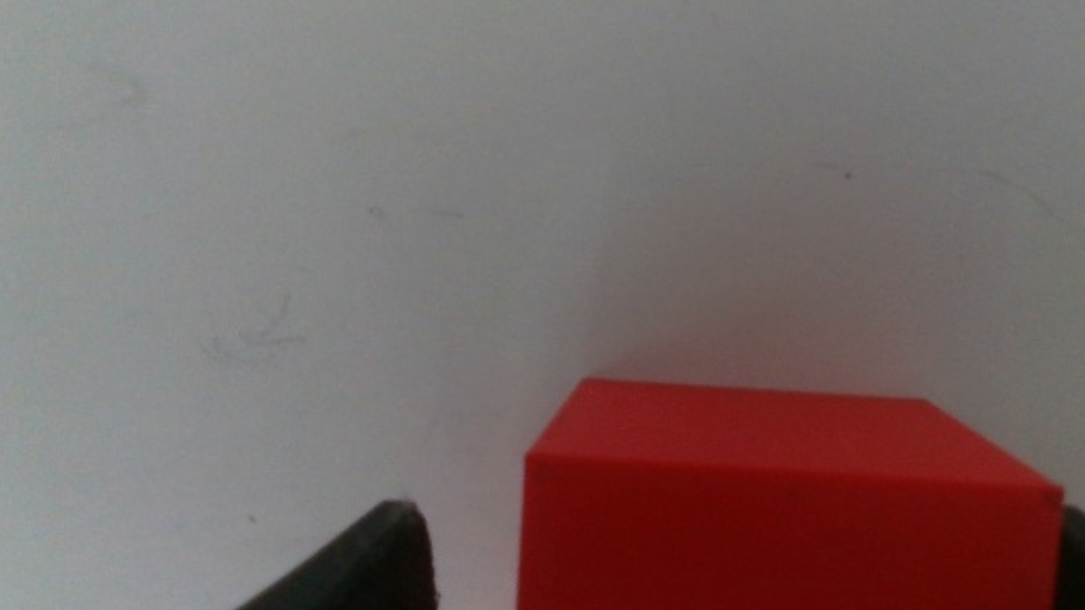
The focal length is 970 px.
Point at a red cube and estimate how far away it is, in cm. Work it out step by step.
Pixel: (789, 546)
Edge pixels: (523, 537), (1053, 568)
Apparent span = √((1053 − 523)² + (568 − 537)²) = 531 px
Actual span ≈ 5.3 cm
Distance = focal length × actual span ÷ apparent span = 970 × 5.3 ÷ 531 = 9.7 cm
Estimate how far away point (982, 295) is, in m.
0.137
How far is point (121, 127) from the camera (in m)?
0.136
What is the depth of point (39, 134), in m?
0.136
